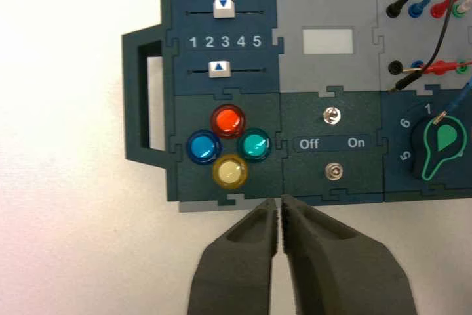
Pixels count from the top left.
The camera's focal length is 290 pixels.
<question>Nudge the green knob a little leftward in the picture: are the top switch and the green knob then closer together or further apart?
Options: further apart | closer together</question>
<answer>closer together</answer>
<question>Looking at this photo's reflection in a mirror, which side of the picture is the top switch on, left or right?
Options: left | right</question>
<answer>left</answer>
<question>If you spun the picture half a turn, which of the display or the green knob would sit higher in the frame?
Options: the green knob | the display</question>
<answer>the green knob</answer>
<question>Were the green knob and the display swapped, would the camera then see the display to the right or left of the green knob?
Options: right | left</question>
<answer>right</answer>
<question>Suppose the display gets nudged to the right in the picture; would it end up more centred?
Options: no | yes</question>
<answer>no</answer>
